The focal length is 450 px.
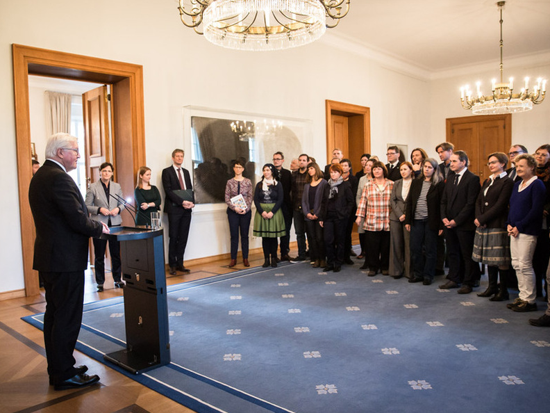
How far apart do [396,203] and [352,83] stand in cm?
467

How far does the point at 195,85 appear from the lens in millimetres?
6552

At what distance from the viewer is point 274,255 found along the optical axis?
6.48 metres

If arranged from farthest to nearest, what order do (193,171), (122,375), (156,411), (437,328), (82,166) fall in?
(82,166) > (193,171) > (437,328) > (122,375) > (156,411)

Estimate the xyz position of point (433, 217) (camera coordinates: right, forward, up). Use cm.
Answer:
(177, 517, -12)

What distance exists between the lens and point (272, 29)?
426 centimetres

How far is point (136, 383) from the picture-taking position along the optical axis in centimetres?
282

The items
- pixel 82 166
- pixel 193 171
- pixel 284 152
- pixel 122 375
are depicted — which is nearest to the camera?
pixel 122 375

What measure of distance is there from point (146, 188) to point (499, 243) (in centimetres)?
399

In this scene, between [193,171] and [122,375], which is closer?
[122,375]

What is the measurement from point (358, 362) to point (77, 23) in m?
4.79

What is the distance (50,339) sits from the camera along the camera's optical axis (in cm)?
270

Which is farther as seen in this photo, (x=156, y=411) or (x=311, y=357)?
(x=311, y=357)

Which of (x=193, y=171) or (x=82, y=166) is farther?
(x=82, y=166)

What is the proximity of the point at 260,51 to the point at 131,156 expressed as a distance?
9.88ft

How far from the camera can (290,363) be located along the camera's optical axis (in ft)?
10.2

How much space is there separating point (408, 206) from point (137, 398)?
377 centimetres

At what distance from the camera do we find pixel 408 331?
3.75 metres

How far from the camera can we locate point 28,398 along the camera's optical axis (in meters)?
2.62

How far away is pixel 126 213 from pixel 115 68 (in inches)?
73.8

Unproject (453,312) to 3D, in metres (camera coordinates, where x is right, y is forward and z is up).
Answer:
(1.63, 4.26, -0.97)

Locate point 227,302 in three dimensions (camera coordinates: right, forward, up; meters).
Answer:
(-0.49, 4.65, -0.98)

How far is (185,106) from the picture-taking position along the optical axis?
638 cm
